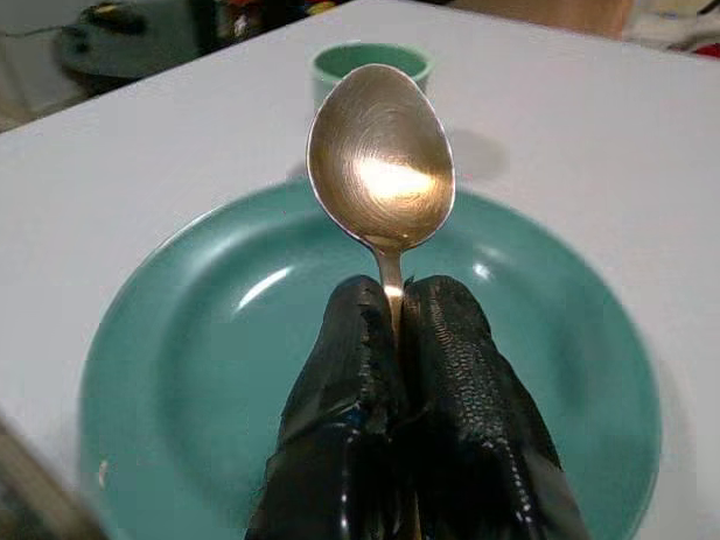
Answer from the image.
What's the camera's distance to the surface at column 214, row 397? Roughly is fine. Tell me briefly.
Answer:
It's about 193 millimeters away.
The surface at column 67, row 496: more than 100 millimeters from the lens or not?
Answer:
yep
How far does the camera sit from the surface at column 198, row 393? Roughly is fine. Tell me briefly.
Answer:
It's 191 millimeters away.
